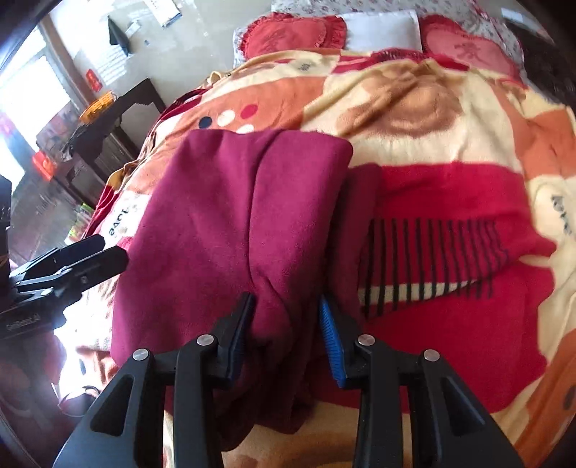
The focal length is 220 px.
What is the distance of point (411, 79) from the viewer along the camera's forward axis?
187 millimetres

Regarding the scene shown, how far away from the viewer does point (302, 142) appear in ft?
0.524

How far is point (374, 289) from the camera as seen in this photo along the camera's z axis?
0.137 meters

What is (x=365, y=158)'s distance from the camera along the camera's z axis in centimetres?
19.6

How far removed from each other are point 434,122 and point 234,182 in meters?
0.214

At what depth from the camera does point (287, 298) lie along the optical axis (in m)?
0.107

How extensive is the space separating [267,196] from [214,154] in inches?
4.18

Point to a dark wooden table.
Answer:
(119, 119)

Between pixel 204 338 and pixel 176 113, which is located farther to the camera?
pixel 176 113

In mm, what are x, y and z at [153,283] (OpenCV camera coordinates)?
(-101, 30, 141)

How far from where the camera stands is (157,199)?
181mm

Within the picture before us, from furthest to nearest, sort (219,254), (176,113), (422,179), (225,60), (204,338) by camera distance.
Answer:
1. (225,60)
2. (176,113)
3. (422,179)
4. (219,254)
5. (204,338)

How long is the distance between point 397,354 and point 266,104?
0.335 m

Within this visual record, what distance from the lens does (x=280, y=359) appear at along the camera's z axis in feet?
0.325

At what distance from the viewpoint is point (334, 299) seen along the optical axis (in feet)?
0.359

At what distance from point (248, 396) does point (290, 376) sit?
25 mm

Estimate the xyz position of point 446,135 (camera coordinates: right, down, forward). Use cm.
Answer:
(16.3, -11.0, 16.6)

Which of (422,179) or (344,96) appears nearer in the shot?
(422,179)
